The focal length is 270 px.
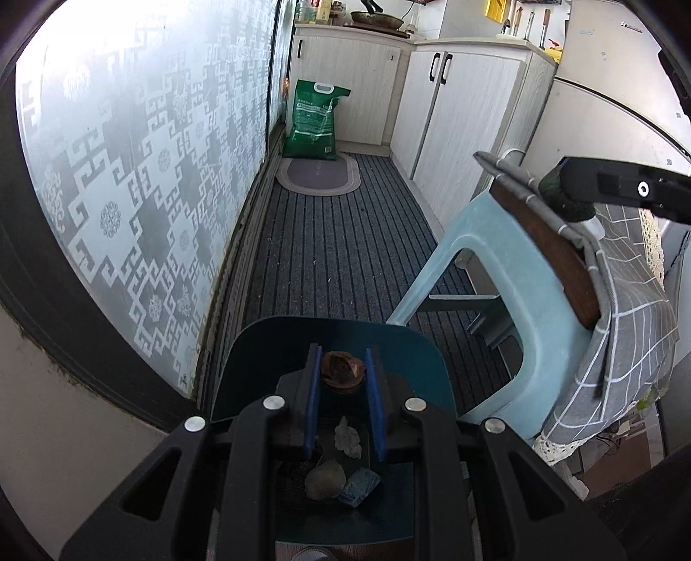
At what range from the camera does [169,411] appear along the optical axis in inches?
8.43

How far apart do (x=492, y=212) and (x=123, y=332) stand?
0.373 metres

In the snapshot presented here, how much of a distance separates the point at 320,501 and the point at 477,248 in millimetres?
451

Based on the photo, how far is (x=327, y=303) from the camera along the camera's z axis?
2.131ft

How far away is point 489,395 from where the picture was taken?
1.737 feet

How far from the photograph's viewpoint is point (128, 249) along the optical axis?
178 mm

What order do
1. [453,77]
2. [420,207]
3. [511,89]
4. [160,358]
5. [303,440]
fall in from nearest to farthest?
[303,440] < [160,358] < [511,89] < [453,77] < [420,207]

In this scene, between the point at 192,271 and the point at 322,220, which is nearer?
the point at 192,271

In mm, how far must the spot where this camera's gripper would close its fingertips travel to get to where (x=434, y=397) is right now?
188

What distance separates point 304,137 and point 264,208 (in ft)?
1.825

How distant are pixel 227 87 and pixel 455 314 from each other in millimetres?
759

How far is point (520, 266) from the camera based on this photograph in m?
0.201

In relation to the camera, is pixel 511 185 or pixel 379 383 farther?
pixel 511 185

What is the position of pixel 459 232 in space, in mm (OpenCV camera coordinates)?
(141, -64, 296)

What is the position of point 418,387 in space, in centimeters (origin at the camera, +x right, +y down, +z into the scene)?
(9.1, 12.3, 29.8)

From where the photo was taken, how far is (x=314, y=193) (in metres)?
0.988

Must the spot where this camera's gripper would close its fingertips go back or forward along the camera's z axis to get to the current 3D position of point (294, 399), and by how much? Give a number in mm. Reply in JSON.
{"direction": "back", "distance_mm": 47}

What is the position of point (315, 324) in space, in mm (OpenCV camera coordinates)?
(-29, 41, 279)

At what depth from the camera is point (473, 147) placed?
60.6cm

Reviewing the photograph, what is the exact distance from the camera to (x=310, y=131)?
1117mm

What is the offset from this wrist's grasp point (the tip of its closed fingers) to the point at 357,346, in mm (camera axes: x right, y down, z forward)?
(17, 37, 175)

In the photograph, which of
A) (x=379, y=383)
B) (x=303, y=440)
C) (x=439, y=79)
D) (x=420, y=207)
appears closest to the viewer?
(x=303, y=440)

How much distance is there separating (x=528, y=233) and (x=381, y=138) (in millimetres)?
1367

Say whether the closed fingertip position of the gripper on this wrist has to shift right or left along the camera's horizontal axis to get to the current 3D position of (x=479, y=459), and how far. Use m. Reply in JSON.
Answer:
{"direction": "right", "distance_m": 0.041}

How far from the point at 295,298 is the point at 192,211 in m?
0.364

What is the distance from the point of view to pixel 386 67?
38.56 inches

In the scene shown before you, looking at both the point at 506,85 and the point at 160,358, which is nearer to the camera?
the point at 160,358
